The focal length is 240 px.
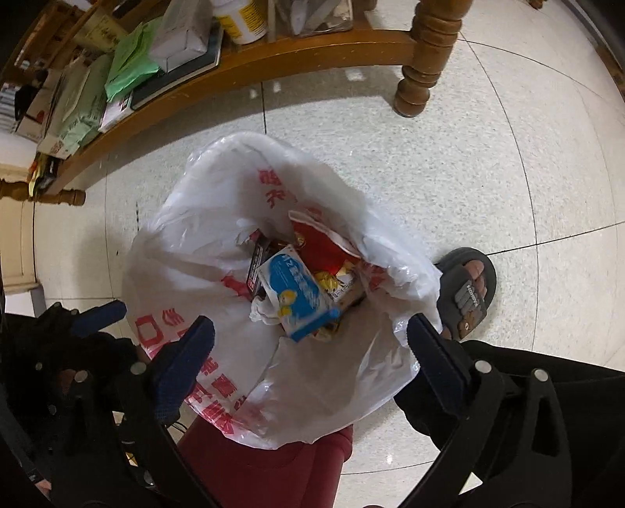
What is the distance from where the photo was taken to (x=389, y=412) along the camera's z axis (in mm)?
379

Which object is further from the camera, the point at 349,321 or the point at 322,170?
the point at 349,321

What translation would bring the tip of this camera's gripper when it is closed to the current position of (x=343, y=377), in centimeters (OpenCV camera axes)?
(2.3, 6.4, 4.3)

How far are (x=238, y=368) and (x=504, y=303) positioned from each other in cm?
45.3

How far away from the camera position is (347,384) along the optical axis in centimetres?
16.2

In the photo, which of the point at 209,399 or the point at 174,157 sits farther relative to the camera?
the point at 174,157

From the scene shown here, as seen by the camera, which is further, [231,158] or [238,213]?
[238,213]

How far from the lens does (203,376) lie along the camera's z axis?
20.5cm

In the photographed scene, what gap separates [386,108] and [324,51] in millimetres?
192

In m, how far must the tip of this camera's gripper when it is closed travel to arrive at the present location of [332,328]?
0.17

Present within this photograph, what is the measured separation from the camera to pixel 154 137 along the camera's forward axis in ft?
1.41

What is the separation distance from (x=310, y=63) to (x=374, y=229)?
23.3 centimetres

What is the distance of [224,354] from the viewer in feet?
0.82

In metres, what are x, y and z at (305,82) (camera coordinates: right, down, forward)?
(-0.014, -0.318, 0.374)

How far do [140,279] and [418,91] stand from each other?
1.387ft

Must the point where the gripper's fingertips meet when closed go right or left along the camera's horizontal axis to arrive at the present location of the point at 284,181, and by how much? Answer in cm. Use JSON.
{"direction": "left", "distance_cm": 2.2}

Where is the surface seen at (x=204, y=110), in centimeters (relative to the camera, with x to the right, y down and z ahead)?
(-22.7, -29.7, 40.8)

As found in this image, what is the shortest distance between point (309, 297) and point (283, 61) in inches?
11.22

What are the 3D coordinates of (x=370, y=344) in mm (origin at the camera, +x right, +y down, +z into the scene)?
(47, 76, 181)

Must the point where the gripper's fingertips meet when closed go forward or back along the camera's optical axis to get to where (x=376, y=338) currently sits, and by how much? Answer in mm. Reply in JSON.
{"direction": "forward", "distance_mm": 54}

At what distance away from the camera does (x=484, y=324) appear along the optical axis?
0.34m

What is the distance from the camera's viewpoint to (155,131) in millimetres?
430

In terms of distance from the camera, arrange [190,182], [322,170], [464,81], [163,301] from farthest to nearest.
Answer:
[464,81]
[163,301]
[190,182]
[322,170]

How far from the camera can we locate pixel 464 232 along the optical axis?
34.3 centimetres

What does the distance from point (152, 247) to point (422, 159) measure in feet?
1.30

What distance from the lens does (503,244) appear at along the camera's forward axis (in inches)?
13.02

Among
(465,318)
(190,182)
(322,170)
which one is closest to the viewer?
(322,170)
